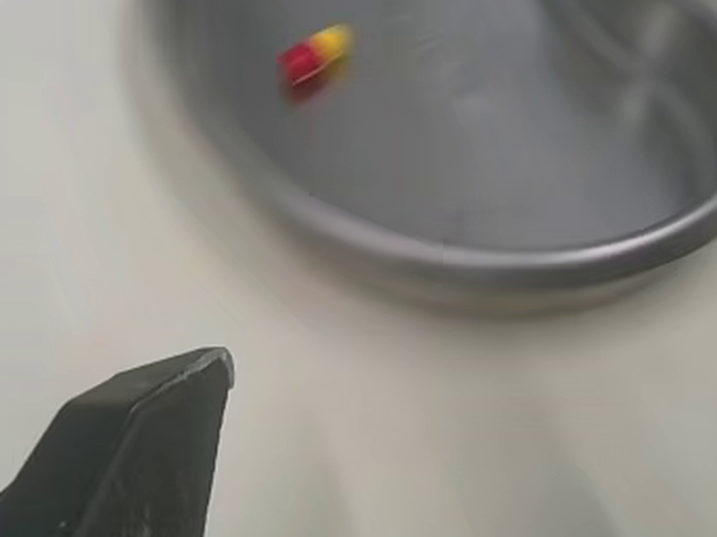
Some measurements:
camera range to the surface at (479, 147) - 174 millimeters
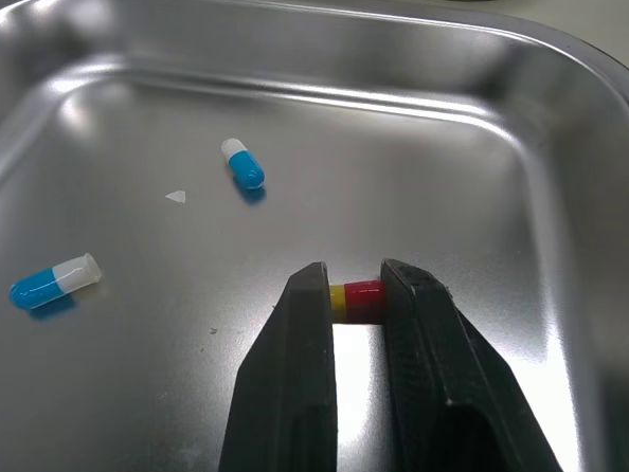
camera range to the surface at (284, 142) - 131 millimeters
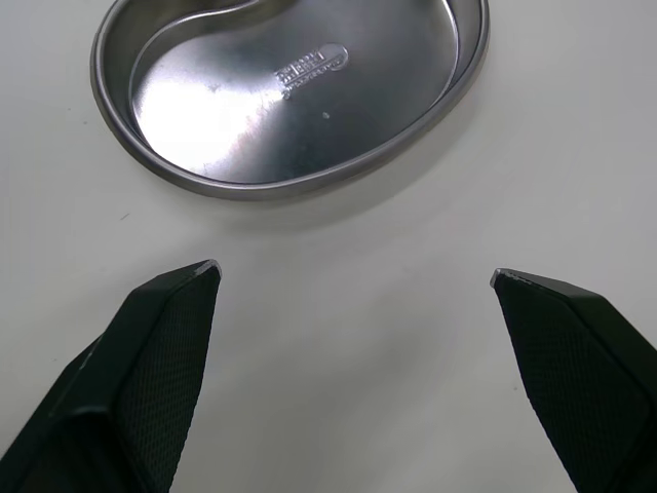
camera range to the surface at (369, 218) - 173 millimeters
